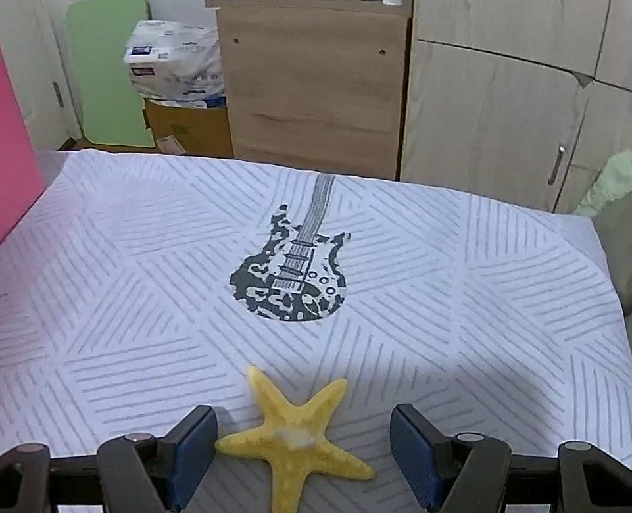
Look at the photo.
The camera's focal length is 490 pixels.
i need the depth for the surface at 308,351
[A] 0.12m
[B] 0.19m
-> [B] 0.19m
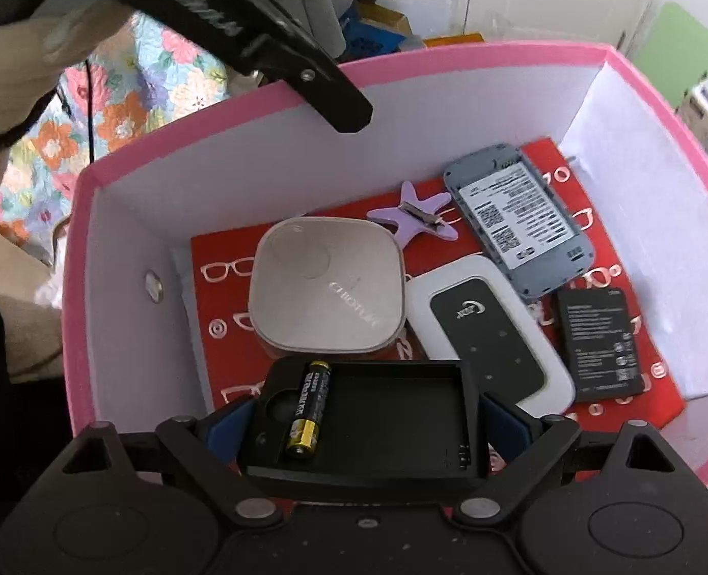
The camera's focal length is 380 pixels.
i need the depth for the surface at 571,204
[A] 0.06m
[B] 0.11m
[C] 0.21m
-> [C] 0.21m
